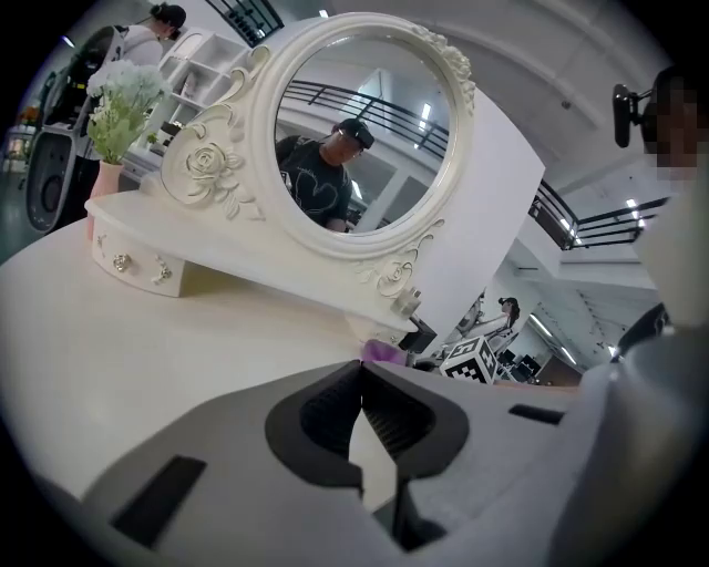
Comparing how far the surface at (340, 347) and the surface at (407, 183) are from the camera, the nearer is the surface at (340, 347).
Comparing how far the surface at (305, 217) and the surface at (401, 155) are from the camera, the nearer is the surface at (305, 217).
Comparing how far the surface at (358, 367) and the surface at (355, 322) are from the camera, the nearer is the surface at (358, 367).
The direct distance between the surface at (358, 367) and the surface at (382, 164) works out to 133 inches.
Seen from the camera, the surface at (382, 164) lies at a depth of 104 inches.
